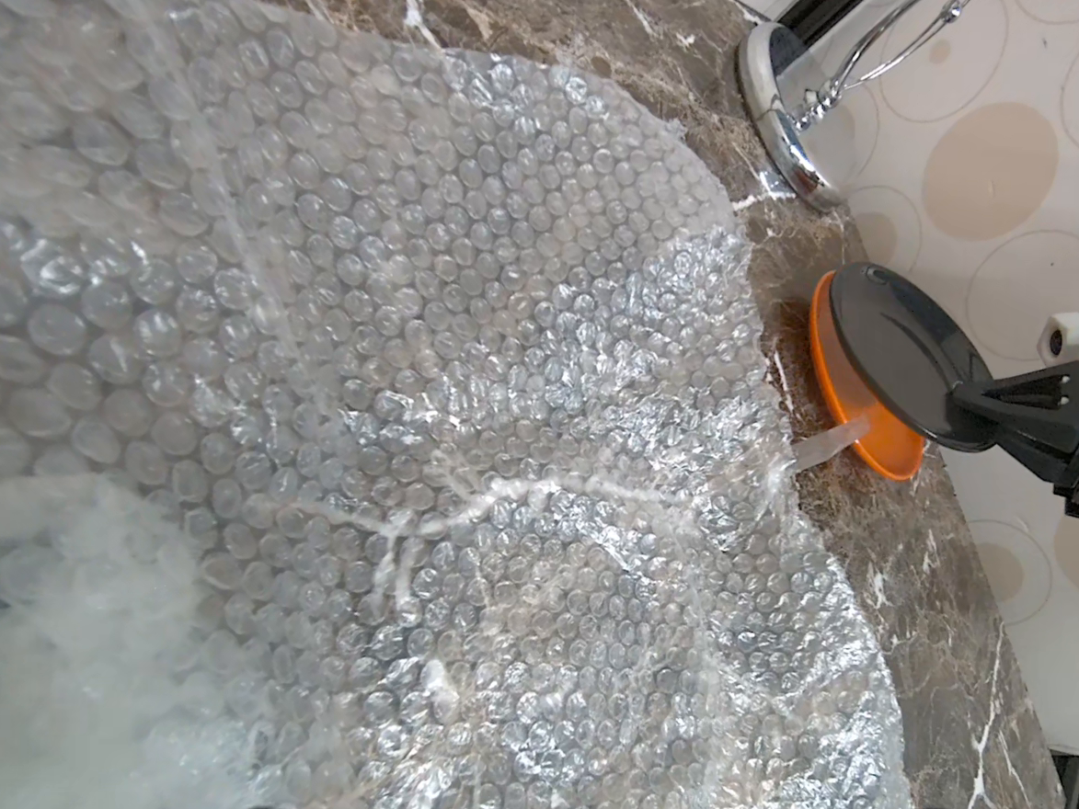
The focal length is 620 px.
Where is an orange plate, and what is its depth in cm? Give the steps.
Position in the image: (889, 446)
Edge pixels: (811, 308), (907, 480)
Size in pixels = sqrt((907 - 811)**2 + (480 - 308)**2) = 197 px
Physical size ~ 13.6 cm
Depth = focal length * physical size / size in pixels = 620 * 13.6 / 197 = 42.8 cm
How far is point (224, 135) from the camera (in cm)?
19.5
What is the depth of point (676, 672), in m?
0.269
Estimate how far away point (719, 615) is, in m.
0.296
